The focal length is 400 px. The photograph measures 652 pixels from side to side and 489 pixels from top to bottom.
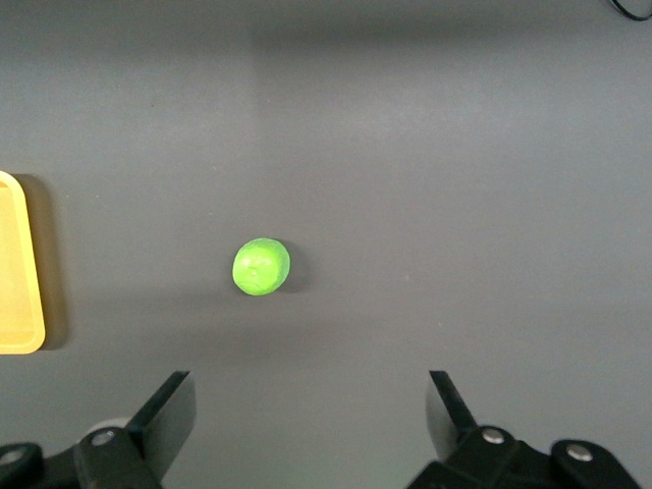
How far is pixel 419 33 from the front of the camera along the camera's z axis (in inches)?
19.81

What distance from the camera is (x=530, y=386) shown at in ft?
1.93

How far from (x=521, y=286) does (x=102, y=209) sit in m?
0.60

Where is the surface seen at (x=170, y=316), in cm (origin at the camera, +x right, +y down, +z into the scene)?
(-23.3, 10.4, 58.0)

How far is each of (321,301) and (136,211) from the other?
0.29m

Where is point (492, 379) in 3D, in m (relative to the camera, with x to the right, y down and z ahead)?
(0.245, 0.200, 0.586)

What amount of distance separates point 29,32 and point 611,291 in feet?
2.86

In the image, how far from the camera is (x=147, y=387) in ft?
1.98

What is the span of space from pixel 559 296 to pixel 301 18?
1.709 ft

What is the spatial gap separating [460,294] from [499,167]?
184mm

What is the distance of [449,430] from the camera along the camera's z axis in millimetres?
116

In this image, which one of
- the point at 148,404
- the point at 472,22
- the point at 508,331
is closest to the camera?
the point at 148,404

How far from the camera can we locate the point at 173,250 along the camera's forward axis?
56.2 cm

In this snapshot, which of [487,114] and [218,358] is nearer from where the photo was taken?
[487,114]

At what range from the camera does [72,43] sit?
1.691 ft

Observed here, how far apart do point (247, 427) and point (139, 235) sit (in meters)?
0.33

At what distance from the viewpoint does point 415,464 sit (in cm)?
61.5

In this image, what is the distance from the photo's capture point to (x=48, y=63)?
1.708 feet

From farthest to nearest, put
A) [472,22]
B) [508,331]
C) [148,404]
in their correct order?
[508,331] > [472,22] > [148,404]

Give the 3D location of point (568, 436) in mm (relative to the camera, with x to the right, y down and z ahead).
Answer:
(369, 293, 600)

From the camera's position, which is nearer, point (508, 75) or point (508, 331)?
point (508, 75)

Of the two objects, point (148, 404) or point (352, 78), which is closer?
point (148, 404)

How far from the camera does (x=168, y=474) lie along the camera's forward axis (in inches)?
24.79
